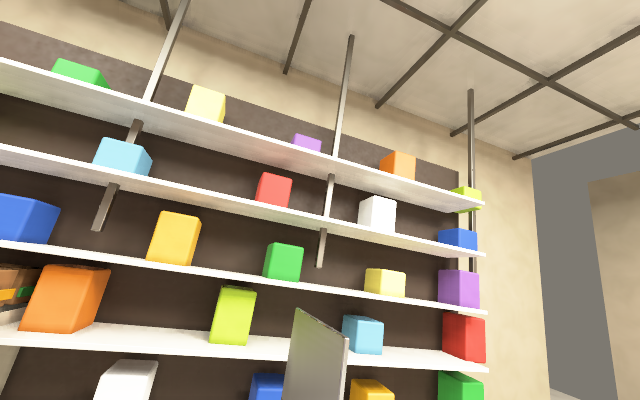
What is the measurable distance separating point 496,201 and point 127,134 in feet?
14.084

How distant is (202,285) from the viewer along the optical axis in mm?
1832

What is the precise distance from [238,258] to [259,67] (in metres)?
2.137

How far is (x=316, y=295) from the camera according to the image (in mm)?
2080

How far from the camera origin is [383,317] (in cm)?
222.8

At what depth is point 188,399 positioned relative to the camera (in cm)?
166.9

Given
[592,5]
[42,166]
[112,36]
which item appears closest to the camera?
[42,166]

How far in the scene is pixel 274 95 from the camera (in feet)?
9.588

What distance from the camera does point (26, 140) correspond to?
1.679 meters

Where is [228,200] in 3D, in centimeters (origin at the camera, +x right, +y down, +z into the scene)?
(-56.0, 0.3, 162.6)

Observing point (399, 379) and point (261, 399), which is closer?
point (261, 399)

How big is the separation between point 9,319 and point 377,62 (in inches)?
131.99

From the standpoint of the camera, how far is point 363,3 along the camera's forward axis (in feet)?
7.405

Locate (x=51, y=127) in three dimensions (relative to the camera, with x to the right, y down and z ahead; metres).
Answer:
(-1.757, -0.474, 1.738)

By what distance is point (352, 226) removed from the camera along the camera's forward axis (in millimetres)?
1848

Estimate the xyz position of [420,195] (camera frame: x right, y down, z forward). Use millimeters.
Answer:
(884, -40, 2335)

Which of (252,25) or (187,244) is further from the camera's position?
(252,25)

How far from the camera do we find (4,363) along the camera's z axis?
1.380 m

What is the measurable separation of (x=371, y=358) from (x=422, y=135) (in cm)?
280.3

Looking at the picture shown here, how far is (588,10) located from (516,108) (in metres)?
1.213

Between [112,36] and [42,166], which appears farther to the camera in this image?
[112,36]

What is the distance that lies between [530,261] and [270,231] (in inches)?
147.52

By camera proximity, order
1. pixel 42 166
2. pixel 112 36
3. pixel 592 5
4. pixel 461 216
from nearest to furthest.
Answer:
pixel 42 166
pixel 592 5
pixel 112 36
pixel 461 216
